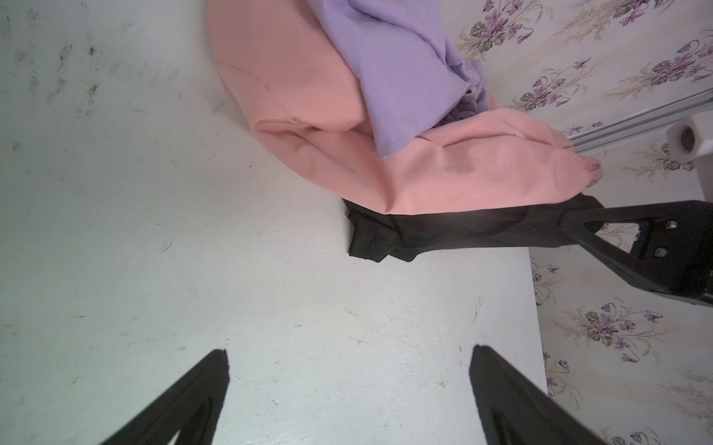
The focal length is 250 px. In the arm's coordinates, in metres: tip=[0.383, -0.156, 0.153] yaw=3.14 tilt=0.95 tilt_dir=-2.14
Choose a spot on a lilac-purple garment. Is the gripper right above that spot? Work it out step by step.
Lilac-purple garment: pixel (414, 75)
Where the gripper would land: (243, 330)
Offset right in the image ≈ 0.069 m
Offset up in the image ≈ 0.172 m
Image right, in the arm's axes = (cos(yaw), sin(yaw)) = (cos(3.14), sin(3.14)) = (-1.000, 0.002)
Image up, in the arm's axes = (-sin(yaw), cos(yaw)) = (-0.002, -1.000)
Move = offset right · image right + offset up · image up = 0.069 · (-1.000, 0.002) + 0.172 · (-0.002, -1.000) = (-0.069, -0.172) m
Target = tip + move = (0.383, -0.156) + (-0.069, -0.172) = (0.314, -0.328) m
Distance to move = √((-0.069)² + (-0.172)²) = 0.185 m
Lined up (within 0.02 m)? 0.185 ≥ 0.02, so no
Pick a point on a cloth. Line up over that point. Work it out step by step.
Cloth: pixel (397, 235)
Where the gripper would land: (243, 330)
Offset right in the image ≈ 0.156 m
Offset up in the image ≈ 0.088 m
Image right, in the arm's axes = (cos(yaw), sin(yaw)) = (cos(3.14), sin(3.14)) = (-1.000, 0.002)
Image up, in the arm's axes = (-sin(yaw), cos(yaw)) = (-0.002, -1.000)
Move = offset right · image right + offset up · image up = 0.156 · (-1.000, 0.002) + 0.088 · (-0.002, -1.000) = (-0.156, -0.088) m
Target = tip + move = (0.383, -0.156) + (-0.156, -0.088) = (0.227, -0.244) m
Distance to move = √((-0.156)² + (-0.088)²) = 0.179 m
Lined up already (within 0.02 m)? 0.179 ≥ 0.02, so no
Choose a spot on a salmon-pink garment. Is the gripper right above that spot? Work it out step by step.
Salmon-pink garment: pixel (494, 160)
Where the gripper would land: (243, 330)
Offset right in the image ≈ 0.143 m
Offset up in the image ≈ 0.123 m
Image right, in the arm's axes = (cos(yaw), sin(yaw)) = (cos(3.14), sin(3.14)) = (-1.000, 0.002)
Image up, in the arm's axes = (-sin(yaw), cos(yaw)) = (-0.002, -1.000)
Move = offset right · image right + offset up · image up = 0.143 · (-1.000, 0.002) + 0.123 · (-0.002, -1.000) = (-0.143, -0.123) m
Target = tip + move = (0.383, -0.156) + (-0.143, -0.123) = (0.240, -0.279) m
Distance to move = √((-0.143)² + (-0.123)²) = 0.189 m
Lined up (within 0.02 m)? 0.189 ≥ 0.02, so no
